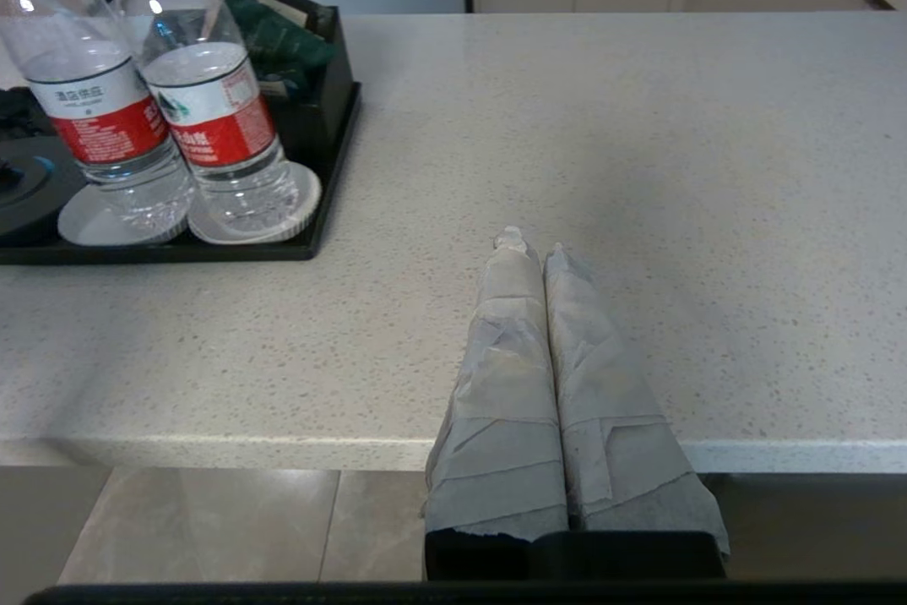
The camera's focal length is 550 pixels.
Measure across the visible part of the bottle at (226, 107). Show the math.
Physical span ≈ 5.7 cm
Edges: (173, 131), (259, 94)
Span in pixels = √((259 − 173)² + (131 − 94)²) = 94 px
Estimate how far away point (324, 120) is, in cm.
42.9
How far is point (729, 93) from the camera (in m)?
0.499
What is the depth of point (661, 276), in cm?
34.7
